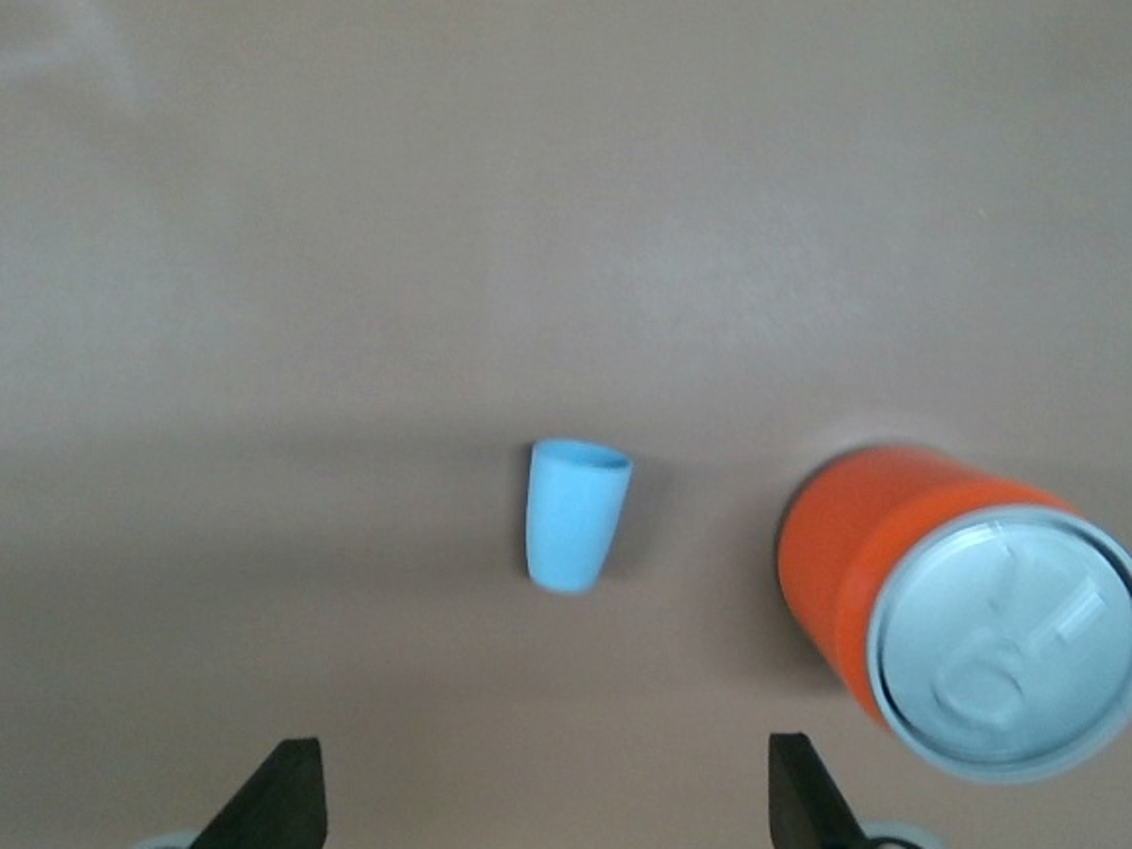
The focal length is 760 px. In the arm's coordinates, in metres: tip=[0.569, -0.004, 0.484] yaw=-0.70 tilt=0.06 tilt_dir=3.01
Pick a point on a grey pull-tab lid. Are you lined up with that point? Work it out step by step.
Grey pull-tab lid: pixel (1011, 648)
Going straight down, the gripper lands at: (603, 469)
Offset right in the picture: about 0.240 m
Offset up in the picture: about -0.086 m
Picture right, in the arm's axes = (cos(yaw), sin(yaw)) = (cos(-0.70), sin(-0.70)) = (0.765, -0.644)
Picture up, in the arm's axes = (-sin(yaw), cos(yaw)) = (0.644, 0.765)
Move = offset right * picture right + offset up * picture up = 0.240 * (0.765, -0.644) + (-0.086) * (0.644, 0.765) = (0.128, -0.220) m
New position = tip + move = (0.569, -0.004) + (0.128, -0.220) = (0.697, -0.224) m
Distance to move = sqrt(0.128^2 + (-0.220)^2) = 0.255 m
Lined up (within 0.02 m)? 0.255 >= 0.02, so no
